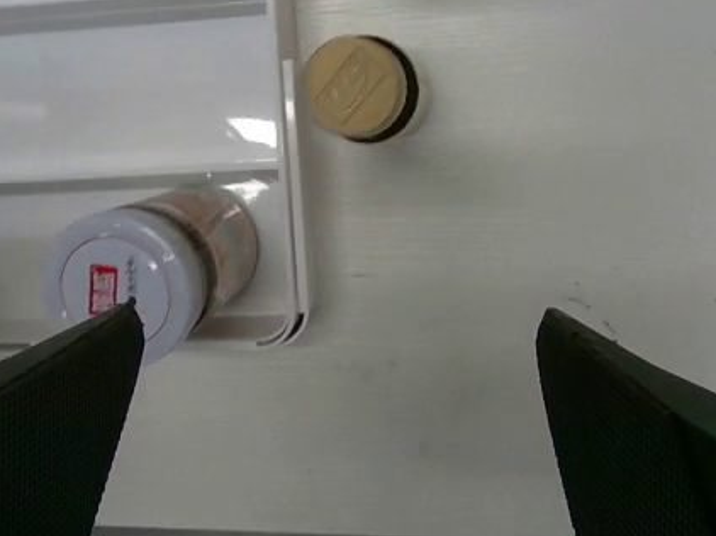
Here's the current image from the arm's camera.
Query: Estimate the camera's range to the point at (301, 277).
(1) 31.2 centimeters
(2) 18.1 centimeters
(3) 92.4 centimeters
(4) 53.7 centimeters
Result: 1
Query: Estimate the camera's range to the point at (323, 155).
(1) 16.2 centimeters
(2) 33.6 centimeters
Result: 2
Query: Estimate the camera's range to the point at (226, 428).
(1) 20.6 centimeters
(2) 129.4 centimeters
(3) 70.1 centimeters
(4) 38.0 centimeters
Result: 4
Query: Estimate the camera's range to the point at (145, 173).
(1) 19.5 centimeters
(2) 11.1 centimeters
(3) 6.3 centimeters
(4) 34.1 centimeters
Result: 4
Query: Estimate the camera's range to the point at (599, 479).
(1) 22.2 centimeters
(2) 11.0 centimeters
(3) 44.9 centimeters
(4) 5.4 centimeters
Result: 2
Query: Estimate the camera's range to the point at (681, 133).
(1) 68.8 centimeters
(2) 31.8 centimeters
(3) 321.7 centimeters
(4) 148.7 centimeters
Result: 2
